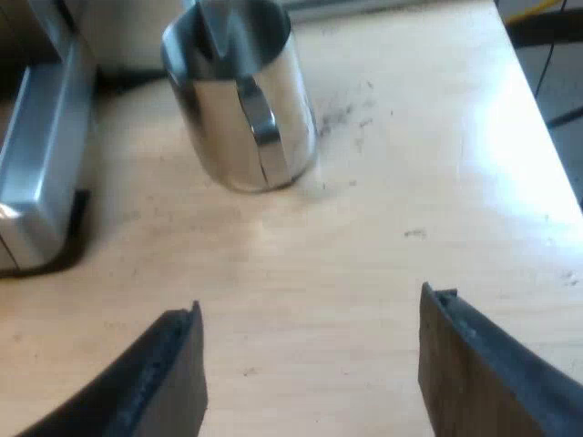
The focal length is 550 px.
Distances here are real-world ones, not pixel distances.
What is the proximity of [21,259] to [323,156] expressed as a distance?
0.19 metres

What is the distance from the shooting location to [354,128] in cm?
38.2

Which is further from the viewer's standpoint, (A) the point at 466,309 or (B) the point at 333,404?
(B) the point at 333,404

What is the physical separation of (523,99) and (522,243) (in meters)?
0.12

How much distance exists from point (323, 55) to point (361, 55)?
0.03 m

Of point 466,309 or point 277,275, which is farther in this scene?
point 277,275

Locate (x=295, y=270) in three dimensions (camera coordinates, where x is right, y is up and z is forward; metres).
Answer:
(-0.002, -0.025, 0.322)

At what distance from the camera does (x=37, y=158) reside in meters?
0.32

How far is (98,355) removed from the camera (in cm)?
30.8

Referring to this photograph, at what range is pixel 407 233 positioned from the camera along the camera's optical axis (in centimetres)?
32.6

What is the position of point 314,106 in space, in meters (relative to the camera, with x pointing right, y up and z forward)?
(0.011, 0.087, 0.400)

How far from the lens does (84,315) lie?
0.32 metres

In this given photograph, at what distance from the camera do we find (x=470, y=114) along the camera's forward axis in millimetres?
375

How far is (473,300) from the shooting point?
295 mm

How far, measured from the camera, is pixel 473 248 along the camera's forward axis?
31.4 centimetres

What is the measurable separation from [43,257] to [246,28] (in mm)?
179

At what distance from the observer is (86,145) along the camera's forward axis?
408mm

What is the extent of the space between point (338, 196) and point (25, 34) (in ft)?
0.73

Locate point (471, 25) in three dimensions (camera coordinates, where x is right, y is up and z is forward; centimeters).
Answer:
(13.1, 15.5, 42.8)

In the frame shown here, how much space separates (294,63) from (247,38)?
0.158ft
